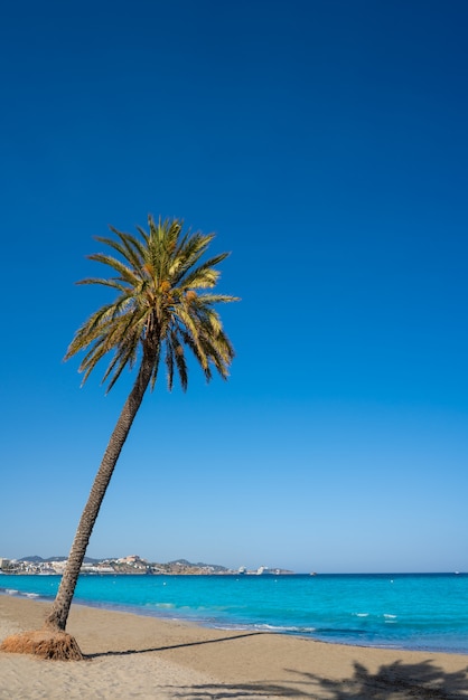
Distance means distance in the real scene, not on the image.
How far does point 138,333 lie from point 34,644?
9.71 m

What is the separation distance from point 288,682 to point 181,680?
3.36 meters

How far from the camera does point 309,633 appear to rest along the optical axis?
112 feet

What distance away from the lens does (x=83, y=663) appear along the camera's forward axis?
15656 millimetres

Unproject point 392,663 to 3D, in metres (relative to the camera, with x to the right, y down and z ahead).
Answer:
(5.89, 11.67, 21.16)

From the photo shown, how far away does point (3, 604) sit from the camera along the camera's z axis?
44.4 meters

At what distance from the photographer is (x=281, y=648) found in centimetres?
2369

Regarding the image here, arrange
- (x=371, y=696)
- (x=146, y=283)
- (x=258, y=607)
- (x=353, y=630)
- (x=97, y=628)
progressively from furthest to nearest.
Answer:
(x=258, y=607)
(x=353, y=630)
(x=97, y=628)
(x=146, y=283)
(x=371, y=696)

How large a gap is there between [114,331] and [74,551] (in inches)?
275

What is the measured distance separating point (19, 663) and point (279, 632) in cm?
2257

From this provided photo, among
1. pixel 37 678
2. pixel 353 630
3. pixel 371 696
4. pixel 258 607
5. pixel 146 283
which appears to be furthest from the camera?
pixel 258 607

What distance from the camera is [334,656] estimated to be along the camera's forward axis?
2203 cm

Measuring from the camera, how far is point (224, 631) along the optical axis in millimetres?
31016

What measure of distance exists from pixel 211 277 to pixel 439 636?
92.0 ft

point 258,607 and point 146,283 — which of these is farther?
point 258,607

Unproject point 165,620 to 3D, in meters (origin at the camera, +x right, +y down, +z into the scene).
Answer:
(-4.60, 18.07, 38.06)

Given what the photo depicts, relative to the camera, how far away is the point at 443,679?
1847 centimetres

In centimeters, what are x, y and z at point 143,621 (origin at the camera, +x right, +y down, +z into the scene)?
(-552, 1663, 3488)

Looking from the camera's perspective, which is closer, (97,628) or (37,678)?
(37,678)

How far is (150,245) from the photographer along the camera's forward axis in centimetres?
1975

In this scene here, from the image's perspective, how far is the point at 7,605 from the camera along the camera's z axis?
4359 cm

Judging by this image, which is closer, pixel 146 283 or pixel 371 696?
pixel 371 696

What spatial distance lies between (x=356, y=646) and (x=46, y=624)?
15010 millimetres
